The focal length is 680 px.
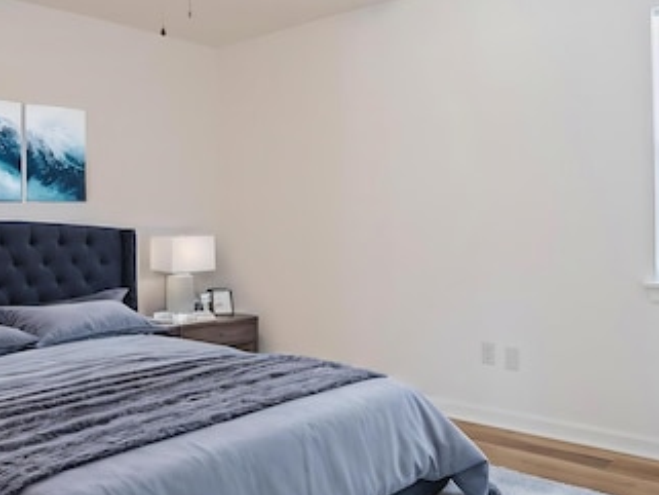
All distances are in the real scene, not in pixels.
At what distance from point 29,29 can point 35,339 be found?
6.49 ft

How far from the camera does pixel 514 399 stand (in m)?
3.90

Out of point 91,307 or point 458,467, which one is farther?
point 91,307

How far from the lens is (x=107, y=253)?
4.66 metres

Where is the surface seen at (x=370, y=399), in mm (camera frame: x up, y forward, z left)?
(-589, 2677, -165)

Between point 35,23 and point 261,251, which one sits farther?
point 261,251

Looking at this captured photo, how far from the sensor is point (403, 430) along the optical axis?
269 cm

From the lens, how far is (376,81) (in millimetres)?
4444

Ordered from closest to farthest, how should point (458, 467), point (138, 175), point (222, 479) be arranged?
point (222, 479)
point (458, 467)
point (138, 175)

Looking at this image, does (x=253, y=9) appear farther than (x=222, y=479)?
Yes

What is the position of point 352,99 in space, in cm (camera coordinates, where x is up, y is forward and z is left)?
(101, 459, -16)

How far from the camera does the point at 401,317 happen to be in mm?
4420

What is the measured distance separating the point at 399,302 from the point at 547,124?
148 centimetres

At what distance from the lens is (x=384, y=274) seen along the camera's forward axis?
14.7 feet

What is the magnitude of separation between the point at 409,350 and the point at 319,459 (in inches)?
83.1

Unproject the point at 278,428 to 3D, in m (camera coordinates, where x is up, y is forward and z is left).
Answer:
(-0.60, 2.33, 0.17)

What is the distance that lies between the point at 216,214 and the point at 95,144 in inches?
44.8

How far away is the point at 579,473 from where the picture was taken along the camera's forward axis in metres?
3.21

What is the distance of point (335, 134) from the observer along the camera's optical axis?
470 centimetres

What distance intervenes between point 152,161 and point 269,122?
0.90 meters

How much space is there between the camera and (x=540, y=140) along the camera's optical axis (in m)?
3.71

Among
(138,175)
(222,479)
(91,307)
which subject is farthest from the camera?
(138,175)

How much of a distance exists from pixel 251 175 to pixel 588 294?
2.71 metres
